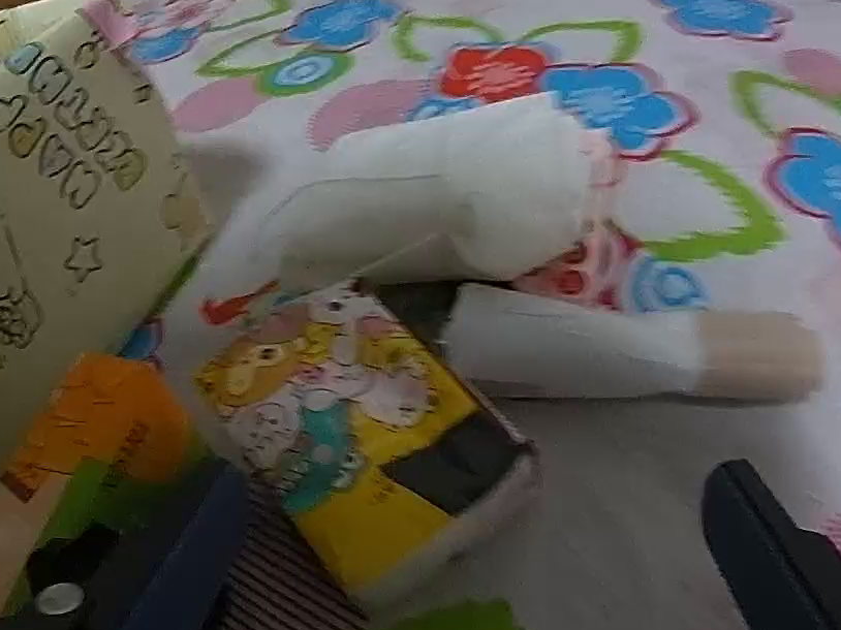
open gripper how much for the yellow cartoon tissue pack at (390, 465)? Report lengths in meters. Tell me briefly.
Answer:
The yellow cartoon tissue pack at (390, 465) has a width of 0.05 m.
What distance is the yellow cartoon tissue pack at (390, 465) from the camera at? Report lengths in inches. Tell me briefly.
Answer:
The distance from the camera to the yellow cartoon tissue pack at (390, 465) is 5 in.
